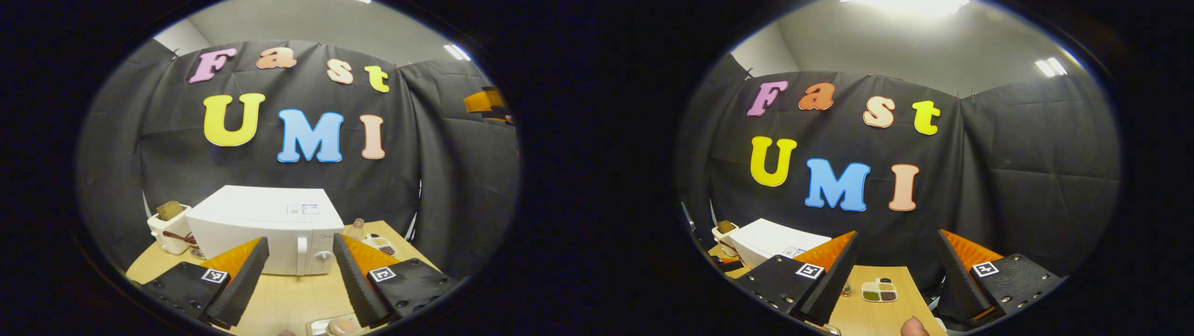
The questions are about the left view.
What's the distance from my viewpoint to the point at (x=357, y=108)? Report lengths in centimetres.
It's about 79.7 centimetres away.

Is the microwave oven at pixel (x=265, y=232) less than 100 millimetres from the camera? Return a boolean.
false

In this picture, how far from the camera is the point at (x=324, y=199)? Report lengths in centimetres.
It's about 49.4 centimetres away.

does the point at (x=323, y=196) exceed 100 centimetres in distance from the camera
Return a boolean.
false

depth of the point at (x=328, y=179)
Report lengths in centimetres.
84.8 centimetres.

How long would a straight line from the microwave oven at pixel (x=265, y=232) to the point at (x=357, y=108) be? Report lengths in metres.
I'd say 0.887 metres.

